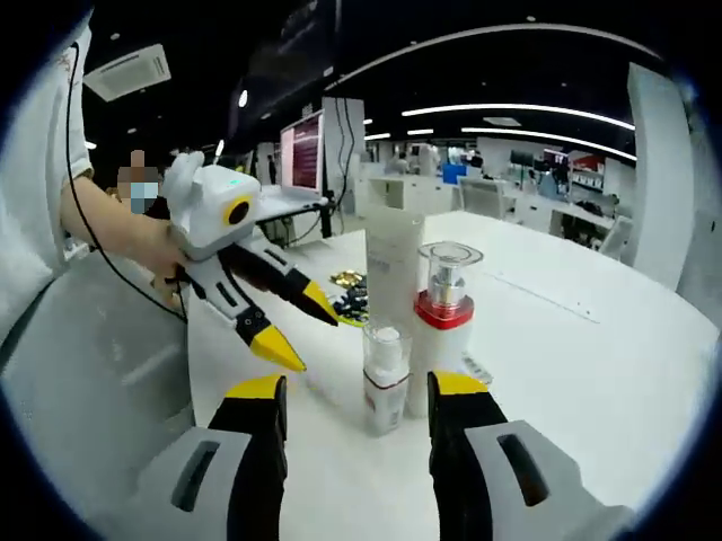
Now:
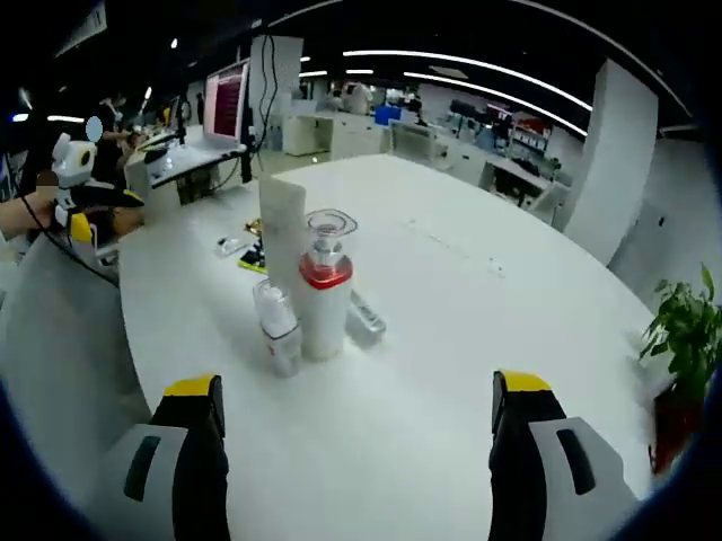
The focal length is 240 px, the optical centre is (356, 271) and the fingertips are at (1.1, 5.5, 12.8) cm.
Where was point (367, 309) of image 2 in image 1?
[472, 361]
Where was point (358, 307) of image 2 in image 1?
[463, 358]
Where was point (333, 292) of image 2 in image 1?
[454, 333]
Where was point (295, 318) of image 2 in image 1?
[408, 365]
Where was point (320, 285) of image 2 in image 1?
[442, 324]
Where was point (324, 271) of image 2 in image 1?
[446, 308]
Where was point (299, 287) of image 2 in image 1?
[413, 330]
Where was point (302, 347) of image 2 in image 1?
[406, 402]
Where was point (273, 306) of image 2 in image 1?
[386, 349]
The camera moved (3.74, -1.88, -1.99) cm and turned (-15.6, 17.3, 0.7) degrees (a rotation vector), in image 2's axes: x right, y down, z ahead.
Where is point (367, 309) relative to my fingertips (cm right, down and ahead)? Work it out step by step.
Same point in image 1: (472, 361)
Lens distortion: too large to triangulate
Depth ≈ 29.6 cm
Right of the camera = (x - centre x) * depth / focal length = (367 - 356) * 29.6 / 240 = 1.4 cm
Down from the camera = (y - centre y) * depth / focal length = (309 - 271) * 29.6 / 240 = 4.7 cm
From the fingertips = (right, down, depth) - fingertips = (1.4, 4.7, 29.6) - (1.1, 5.5, 12.8) = (0.3, -0.8, 16.8) cm
If I closed now, would that point be between the fingertips? no
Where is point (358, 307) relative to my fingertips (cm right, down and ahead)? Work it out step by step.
Same point in image 1: (463, 358)
Lens distortion: too large to triangulate
Depth ≈ 29.8 cm
Right of the camera = (x - centre x) * depth / focal length = (358 - 356) * 29.8 / 240 = 0.2 cm
Down from the camera = (y - centre y) * depth / focal length = (307 - 271) * 29.8 / 240 = 4.5 cm
From the fingertips = (right, down, depth) - fingertips = (0.2, 4.5, 29.8) - (1.1, 5.5, 12.8) = (-0.9, -1.0, 17.0) cm
If I closed now, would that point be between the fingertips? no
